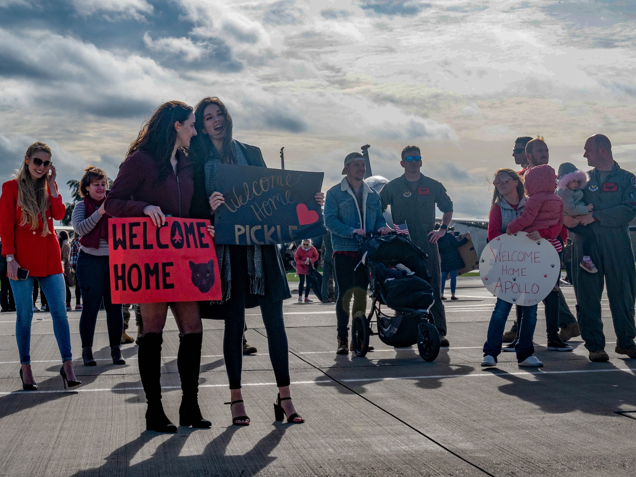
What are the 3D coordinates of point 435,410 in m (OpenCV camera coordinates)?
(0.76, 1.12, 4.66)

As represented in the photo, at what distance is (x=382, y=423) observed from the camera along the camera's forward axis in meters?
4.35

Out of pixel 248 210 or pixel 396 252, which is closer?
pixel 248 210

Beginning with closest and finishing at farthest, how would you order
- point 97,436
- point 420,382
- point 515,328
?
point 97,436 → point 420,382 → point 515,328

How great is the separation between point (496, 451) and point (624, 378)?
2.63m

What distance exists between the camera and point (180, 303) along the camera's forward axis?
4.30 metres

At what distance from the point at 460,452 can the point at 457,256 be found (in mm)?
6408

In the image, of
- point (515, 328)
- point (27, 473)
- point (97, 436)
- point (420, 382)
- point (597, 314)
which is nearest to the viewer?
point (27, 473)

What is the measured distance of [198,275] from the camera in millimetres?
4211

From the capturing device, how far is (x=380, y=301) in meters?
7.32

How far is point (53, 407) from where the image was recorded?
500 centimetres

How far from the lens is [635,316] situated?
11.3 metres

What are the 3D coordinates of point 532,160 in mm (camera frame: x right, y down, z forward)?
(2316, -839, 7718)

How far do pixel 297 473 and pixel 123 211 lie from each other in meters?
1.79

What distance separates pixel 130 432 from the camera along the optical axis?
4278mm

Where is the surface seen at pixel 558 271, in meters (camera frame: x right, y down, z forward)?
(2.16, 0.30, 6.41)

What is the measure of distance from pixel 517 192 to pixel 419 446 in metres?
3.52

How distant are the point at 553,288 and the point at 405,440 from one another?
11.4 ft

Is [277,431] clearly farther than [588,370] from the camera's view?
No

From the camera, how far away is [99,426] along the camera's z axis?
4.43 metres

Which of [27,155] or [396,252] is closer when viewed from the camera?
[27,155]

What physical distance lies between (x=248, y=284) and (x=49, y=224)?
2.33 m

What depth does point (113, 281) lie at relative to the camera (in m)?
4.15
